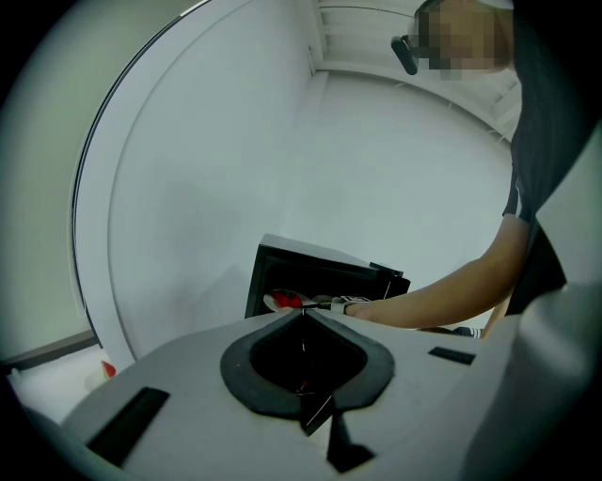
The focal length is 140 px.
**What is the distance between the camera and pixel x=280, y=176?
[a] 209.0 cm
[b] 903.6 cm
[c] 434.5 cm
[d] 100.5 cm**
[d] 100.5 cm

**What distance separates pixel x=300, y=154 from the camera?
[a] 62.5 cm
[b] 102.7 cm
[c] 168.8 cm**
[b] 102.7 cm

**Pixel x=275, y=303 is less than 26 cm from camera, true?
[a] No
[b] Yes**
[a] No

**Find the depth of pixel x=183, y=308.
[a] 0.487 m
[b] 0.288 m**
[a] 0.487 m

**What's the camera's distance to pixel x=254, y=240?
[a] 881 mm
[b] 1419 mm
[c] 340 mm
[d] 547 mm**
[a] 881 mm

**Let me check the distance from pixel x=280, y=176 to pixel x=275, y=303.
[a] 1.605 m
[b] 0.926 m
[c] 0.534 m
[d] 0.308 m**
[b] 0.926 m

